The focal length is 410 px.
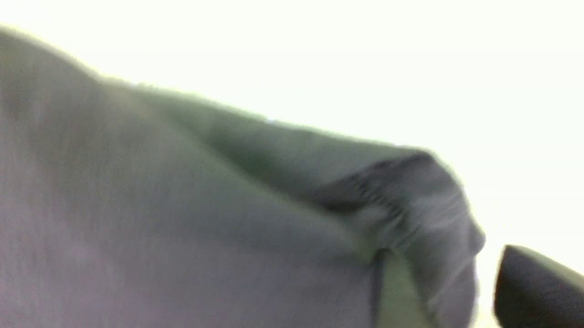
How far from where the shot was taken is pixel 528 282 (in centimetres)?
9.3

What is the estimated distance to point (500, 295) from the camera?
10.8 cm

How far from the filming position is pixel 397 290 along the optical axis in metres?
0.09

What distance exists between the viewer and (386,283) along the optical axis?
0.306 ft

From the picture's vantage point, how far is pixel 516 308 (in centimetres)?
9.9

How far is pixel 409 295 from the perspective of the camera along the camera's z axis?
88 mm

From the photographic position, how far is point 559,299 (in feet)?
0.28

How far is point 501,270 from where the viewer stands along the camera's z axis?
107 millimetres
